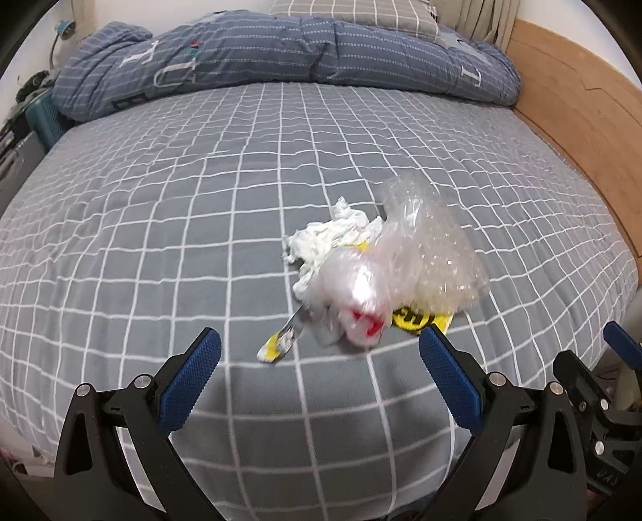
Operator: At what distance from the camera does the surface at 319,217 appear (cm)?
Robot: It's 23.8 centimetres away.
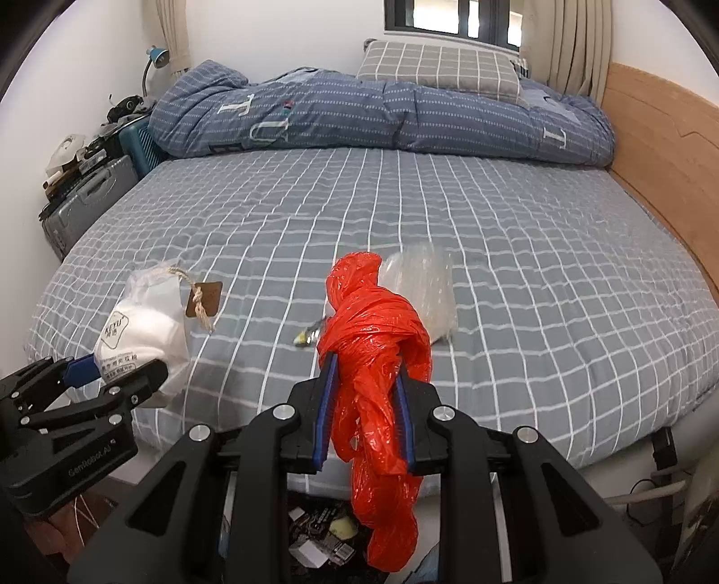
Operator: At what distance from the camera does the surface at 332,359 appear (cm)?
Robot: It's 10.6 centimetres away.
